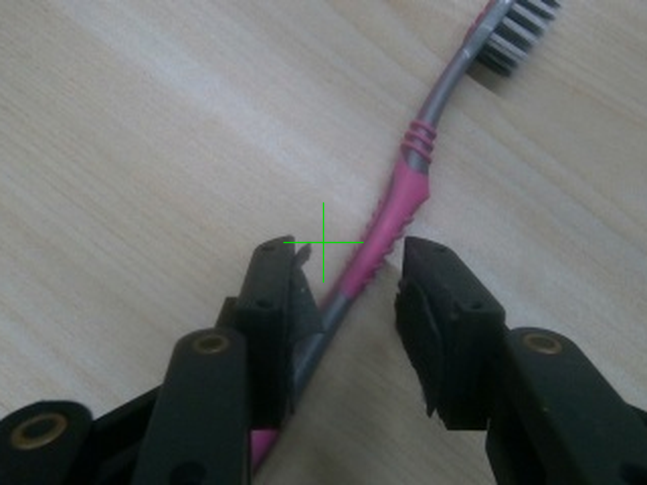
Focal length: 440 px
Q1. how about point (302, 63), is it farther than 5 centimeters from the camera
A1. Yes

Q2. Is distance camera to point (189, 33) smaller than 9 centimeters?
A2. No

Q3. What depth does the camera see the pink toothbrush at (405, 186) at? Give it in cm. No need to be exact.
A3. 13

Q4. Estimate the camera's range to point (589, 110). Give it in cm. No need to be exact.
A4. 13

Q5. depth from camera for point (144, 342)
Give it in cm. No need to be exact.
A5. 12

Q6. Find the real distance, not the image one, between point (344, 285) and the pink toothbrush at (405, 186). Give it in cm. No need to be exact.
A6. 3

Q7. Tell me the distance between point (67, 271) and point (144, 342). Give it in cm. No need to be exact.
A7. 3

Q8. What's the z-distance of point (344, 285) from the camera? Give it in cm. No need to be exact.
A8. 12

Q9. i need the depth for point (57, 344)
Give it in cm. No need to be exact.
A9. 12

